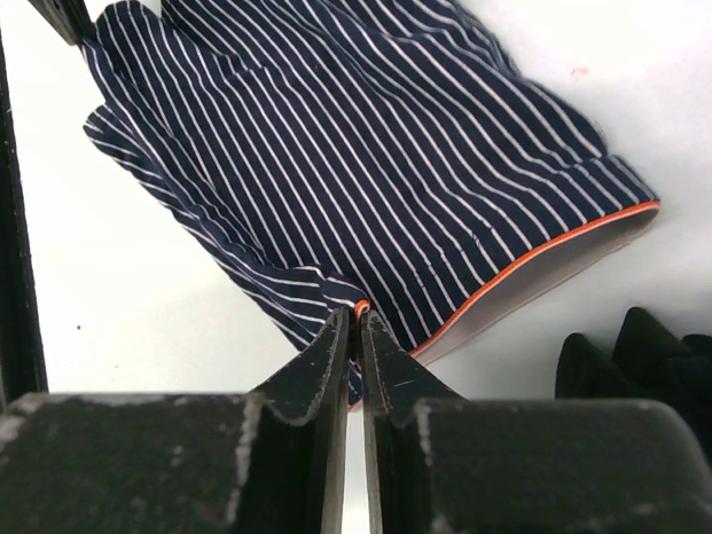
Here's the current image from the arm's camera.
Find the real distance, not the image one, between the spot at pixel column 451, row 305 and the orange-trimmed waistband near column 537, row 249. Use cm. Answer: 4 cm
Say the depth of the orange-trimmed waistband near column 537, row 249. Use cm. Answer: 17 cm
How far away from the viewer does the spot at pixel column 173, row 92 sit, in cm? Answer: 24 cm
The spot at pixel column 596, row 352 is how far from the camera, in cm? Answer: 16 cm
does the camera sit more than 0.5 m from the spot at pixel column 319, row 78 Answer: No
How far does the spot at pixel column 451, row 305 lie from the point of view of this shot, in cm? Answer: 18 cm
